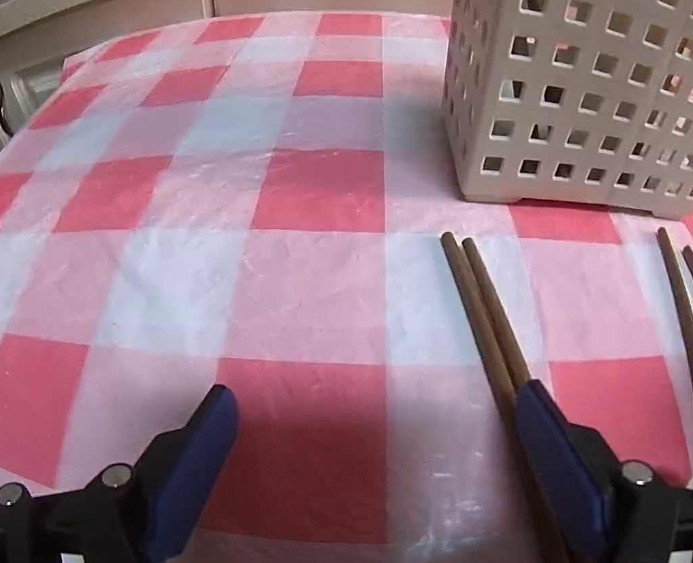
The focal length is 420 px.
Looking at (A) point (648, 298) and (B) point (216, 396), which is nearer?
(B) point (216, 396)

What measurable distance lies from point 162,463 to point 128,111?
25.4 cm

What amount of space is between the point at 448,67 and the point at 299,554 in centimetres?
21.7

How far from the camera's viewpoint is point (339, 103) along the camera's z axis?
234mm

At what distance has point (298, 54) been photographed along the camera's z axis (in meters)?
0.283

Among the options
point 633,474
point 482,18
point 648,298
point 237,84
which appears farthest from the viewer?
point 237,84

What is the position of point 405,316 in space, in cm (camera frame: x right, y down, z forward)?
(2.1, 1.2, 14.6)

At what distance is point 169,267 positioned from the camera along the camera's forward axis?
161 millimetres

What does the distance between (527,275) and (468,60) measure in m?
0.093

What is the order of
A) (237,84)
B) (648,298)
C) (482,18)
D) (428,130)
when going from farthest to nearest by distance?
(237,84)
(428,130)
(648,298)
(482,18)

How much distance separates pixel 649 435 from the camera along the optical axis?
0.370ft

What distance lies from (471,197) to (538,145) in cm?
3.9

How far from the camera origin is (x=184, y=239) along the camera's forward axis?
17.0 centimetres

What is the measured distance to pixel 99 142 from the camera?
0.732 feet

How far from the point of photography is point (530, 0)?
10.5 cm

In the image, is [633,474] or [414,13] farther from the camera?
[414,13]

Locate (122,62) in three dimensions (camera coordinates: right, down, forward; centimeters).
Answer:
(-21.0, -19.9, 30.8)

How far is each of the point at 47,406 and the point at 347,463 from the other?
11.3 centimetres

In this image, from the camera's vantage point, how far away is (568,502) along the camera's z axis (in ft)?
0.230

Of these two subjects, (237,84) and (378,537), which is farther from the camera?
(237,84)

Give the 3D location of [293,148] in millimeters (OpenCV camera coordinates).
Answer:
(-27, -67, 206)

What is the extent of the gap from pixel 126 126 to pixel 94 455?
0.204 meters

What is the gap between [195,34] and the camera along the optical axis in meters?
0.330
